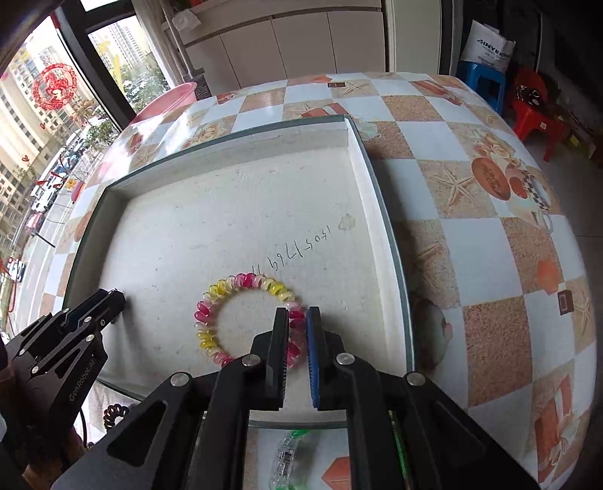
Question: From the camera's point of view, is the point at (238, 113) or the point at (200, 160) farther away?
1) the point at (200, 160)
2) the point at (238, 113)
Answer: 2

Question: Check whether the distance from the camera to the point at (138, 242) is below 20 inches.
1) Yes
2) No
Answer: 1

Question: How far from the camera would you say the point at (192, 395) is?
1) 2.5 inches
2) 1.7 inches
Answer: 1

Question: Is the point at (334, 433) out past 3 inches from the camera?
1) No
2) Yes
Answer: 2

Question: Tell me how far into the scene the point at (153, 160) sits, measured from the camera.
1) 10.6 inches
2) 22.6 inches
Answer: 1

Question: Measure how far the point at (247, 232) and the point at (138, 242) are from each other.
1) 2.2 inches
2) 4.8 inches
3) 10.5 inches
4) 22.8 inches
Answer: 2

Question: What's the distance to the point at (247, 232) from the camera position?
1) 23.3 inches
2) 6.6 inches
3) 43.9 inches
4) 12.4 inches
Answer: 2

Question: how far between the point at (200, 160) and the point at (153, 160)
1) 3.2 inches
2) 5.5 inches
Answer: 2

